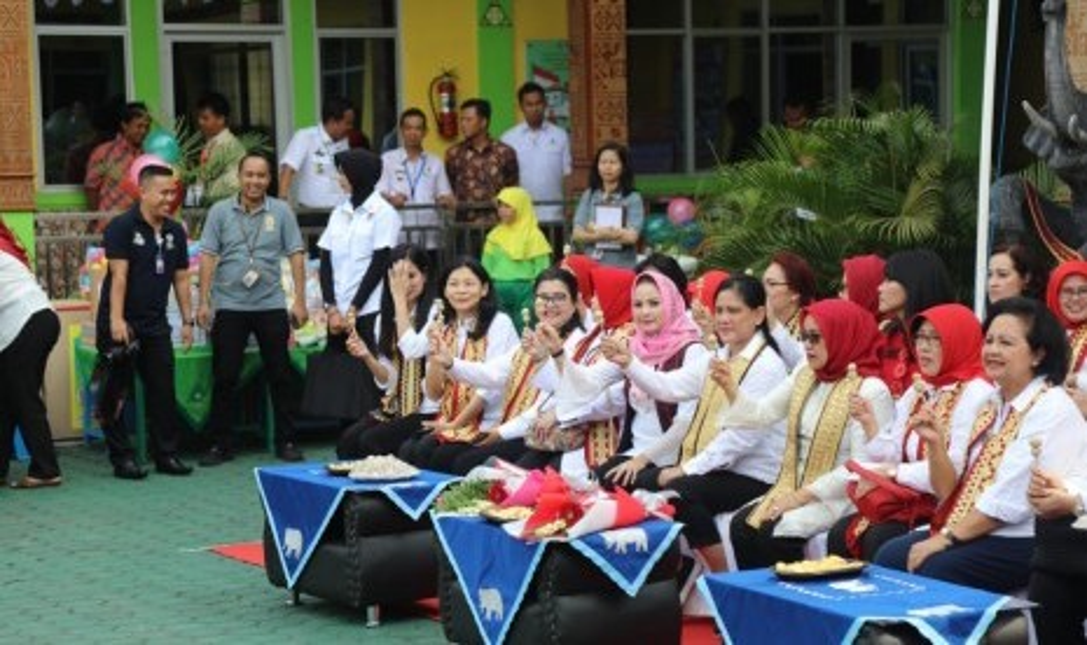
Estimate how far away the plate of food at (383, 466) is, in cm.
998.8
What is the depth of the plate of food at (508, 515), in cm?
882.0
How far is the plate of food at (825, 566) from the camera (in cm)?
751.4
